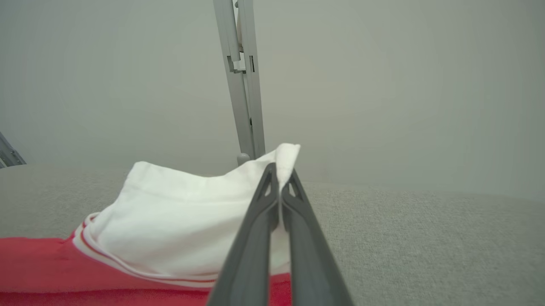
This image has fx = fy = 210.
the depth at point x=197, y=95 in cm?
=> 53.7 cm
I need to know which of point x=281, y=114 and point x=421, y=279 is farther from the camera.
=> point x=281, y=114
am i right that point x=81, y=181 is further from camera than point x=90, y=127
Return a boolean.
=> false
